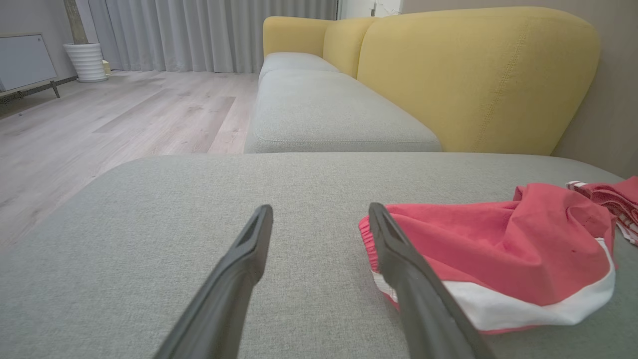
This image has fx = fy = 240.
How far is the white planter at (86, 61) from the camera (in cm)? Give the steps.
Physical size ≈ 28.3 cm
Endpoints: (73, 64), (101, 58)
Size in pixels = √((101 − 73)² + (64 − 58)²) = 29 px
Depth = focal length × physical size / size in pixels = 240 × 28.3 / 29 = 234.2 cm
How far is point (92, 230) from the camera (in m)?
0.269
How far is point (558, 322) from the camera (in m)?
0.177
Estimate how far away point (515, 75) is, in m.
0.560
